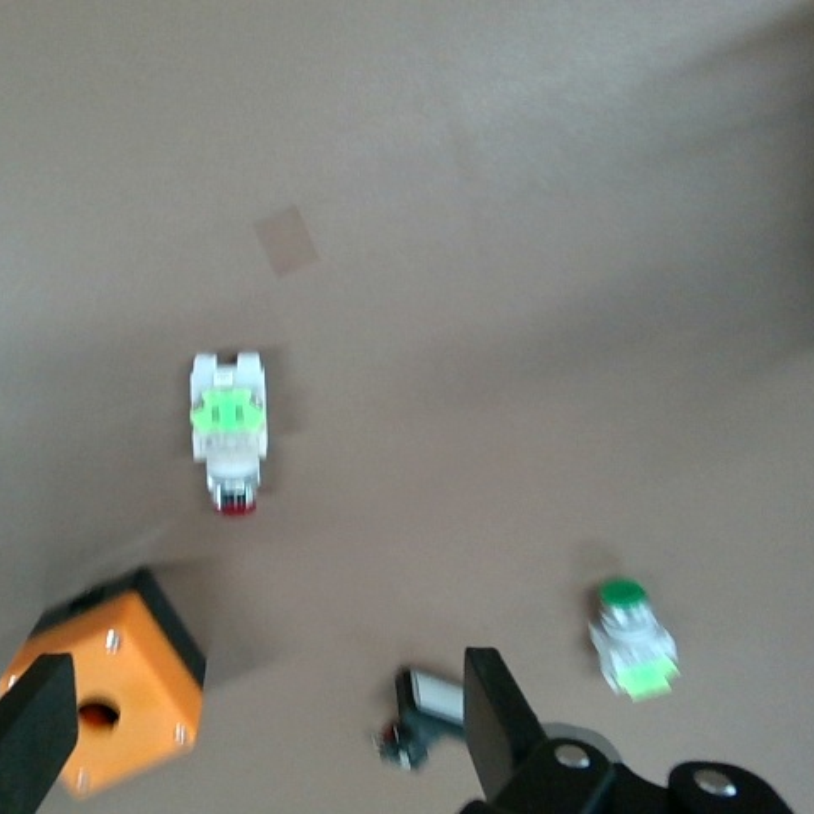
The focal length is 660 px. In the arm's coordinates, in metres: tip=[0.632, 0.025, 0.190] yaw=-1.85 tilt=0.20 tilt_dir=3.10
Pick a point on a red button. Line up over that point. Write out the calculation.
Red button: pixel (229, 429)
Where the gripper would land: (277, 426)
Offset right in the image: about -0.023 m
Offset up in the image: about 0.008 m
Image right, in the arm's axes = (cos(yaw), sin(yaw)) = (cos(-1.85), sin(-1.85)) = (-0.276, -0.961)
Image up, in the arm's axes = (-sin(yaw), cos(yaw)) = (0.961, -0.276)
Move = offset right * image right + offset up * image up = -0.023 * (-0.276, -0.961) + 0.008 * (0.961, -0.276) = (0.014, 0.020) m
Target = tip + move = (0.632, 0.025) + (0.014, 0.020) = (0.646, 0.045) m
Length of the move = sqrt(0.014^2 + 0.020^2) = 0.024 m
Lined up before the move (within 0.02 m)? 0.024 >= 0.02, so no
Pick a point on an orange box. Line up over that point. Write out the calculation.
Orange box: pixel (102, 679)
Where the gripper would land: (277, 426)
Offset right in the image: about -0.089 m
Offset up in the image: about -0.106 m
Image right, in the arm's axes = (cos(yaw), sin(yaw)) = (cos(-1.85), sin(-1.85)) = (-0.276, -0.961)
Image up, in the arm's axes = (-sin(yaw), cos(yaw)) = (0.961, -0.276)
Move = offset right * image right + offset up * image up = -0.089 * (-0.276, -0.961) + (-0.106) * (0.961, -0.276) = (-0.077, 0.115) m
Target = tip + move = (0.632, 0.025) + (-0.077, 0.115) = (0.555, 0.140) m
Length of the move = sqrt((-0.077)^2 + 0.115^2) = 0.138 m
Lined up before the move (within 0.02 m)? 0.138 >= 0.02, so no
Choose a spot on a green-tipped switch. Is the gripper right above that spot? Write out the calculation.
Green-tipped switch: pixel (630, 636)
Where the gripper would land: (277, 426)
Offset right in the image: about 0.200 m
Offset up in the image: about -0.128 m
Image right, in the arm's axes = (cos(yaw), sin(yaw)) = (cos(-1.85), sin(-1.85)) = (-0.276, -0.961)
Image up, in the arm's axes = (-sin(yaw), cos(yaw)) = (0.961, -0.276)
Move = offset right * image right + offset up * image up = 0.200 * (-0.276, -0.961) + (-0.128) * (0.961, -0.276) = (-0.178, -0.157) m
Target = tip + move = (0.632, 0.025) + (-0.178, -0.157) = (0.454, -0.132) m
Length of the move = sqrt((-0.178)^2 + (-0.157)^2) = 0.237 m
Lined up (within 0.02 m)? 0.237 >= 0.02, so no
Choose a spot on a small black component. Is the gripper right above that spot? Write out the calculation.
Small black component: pixel (433, 714)
Where the gripper would land: (277, 426)
Offset right in the image: about 0.083 m
Offset up in the image: about -0.168 m
Image right, in the arm's axes = (cos(yaw), sin(yaw)) = (cos(-1.85), sin(-1.85)) = (-0.276, -0.961)
Image up, in the arm's axes = (-sin(yaw), cos(yaw)) = (0.961, -0.276)
Move = offset right * image right + offset up * image up = 0.083 * (-0.276, -0.961) + (-0.168) * (0.961, -0.276) = (-0.184, -0.033) m
Target = tip + move = (0.632, 0.025) + (-0.184, -0.033) = (0.448, -0.008) m
Length of the move = sqrt((-0.184)^2 + (-0.033)^2) = 0.187 m
Lined up (within 0.02 m)? 0.187 >= 0.02, so no
